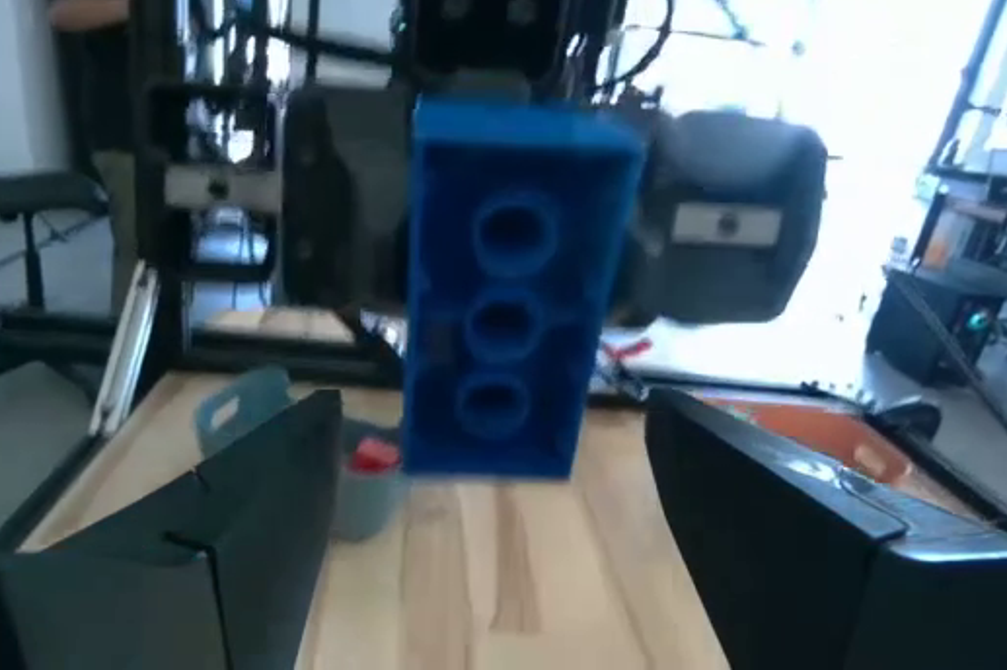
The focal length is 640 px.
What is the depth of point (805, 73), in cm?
367.7
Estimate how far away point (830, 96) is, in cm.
368.0
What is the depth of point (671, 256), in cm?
17.5
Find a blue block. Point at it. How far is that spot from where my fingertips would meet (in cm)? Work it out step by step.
Where the fingertips would meet: pixel (513, 423), depth: about 10.9 cm
Blue block: pixel (524, 172), depth: about 8.7 cm
Forward = object depth - fingertip depth = 8.7 - 10.9 = -2.2 cm
Right of the fingertips: about -0.1 cm
Down from the fingertips: about -3.8 cm
Distance = sqrt(forward^2 + right^2 + down^2) = sqrt((-2.2)^2 + (-0.1)^2 + (-3.8)^2) = 4.4 cm
